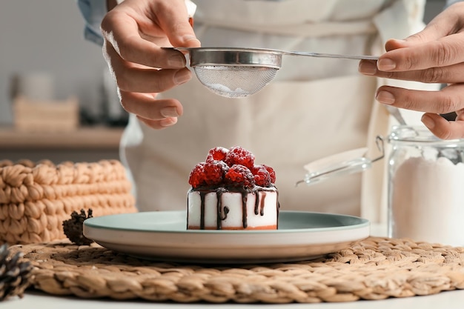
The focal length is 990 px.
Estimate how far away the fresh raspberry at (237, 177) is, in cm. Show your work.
Opposite edges: (224, 176), (254, 176)
Actual size ~ 2.2 cm
Apparent size = 254 - 224 = 30 px
Depth = focal length * actual size / apparent size = 990 * 2.2 / 30 = 72.6 cm
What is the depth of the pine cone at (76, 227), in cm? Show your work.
Opposite edges: (81, 209), (81, 245)
Actual size ~ 2.9 cm
Apparent size = 245 - 209 = 36 px
Depth = focal length * actual size / apparent size = 990 * 2.9 / 36 = 79.8 cm
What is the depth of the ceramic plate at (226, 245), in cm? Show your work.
Opposite edges: (85, 236), (368, 236)
Actual size ~ 19.0 cm
Apparent size = 368 - 85 = 283 px
Depth = focal length * actual size / apparent size = 990 * 19.0 / 283 = 66.5 cm
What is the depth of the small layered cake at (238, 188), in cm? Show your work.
Opposite edges: (187, 193), (278, 193)
Actual size ~ 6.9 cm
Apparent size = 278 - 187 = 91 px
Depth = focal length * actual size / apparent size = 990 * 6.9 / 91 = 75.1 cm
